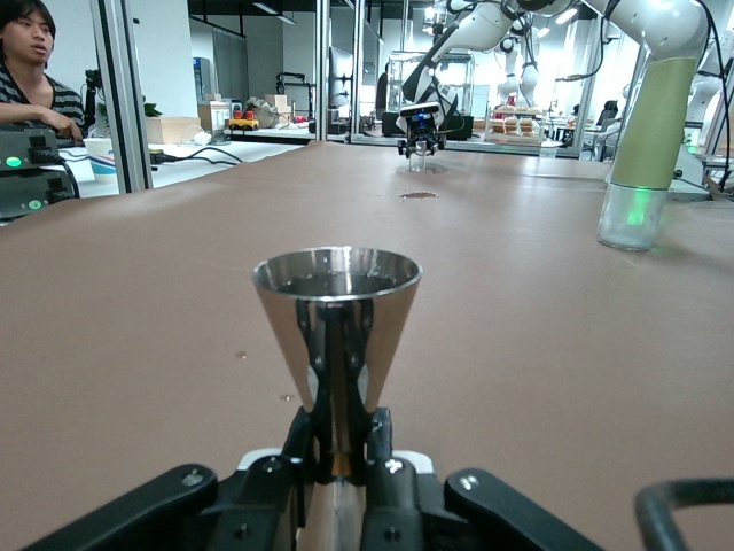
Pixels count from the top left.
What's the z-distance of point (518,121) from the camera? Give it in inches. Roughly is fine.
Maybe 97 inches.
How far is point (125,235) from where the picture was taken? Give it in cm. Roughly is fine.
About 56 centimeters from the camera.
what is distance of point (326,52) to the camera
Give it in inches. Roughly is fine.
Somewhere near 67 inches.
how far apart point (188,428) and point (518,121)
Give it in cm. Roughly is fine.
approx 261 centimeters
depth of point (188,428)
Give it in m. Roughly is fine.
Point (188,428) sits about 0.24 meters away.
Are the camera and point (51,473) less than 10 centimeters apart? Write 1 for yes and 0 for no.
0
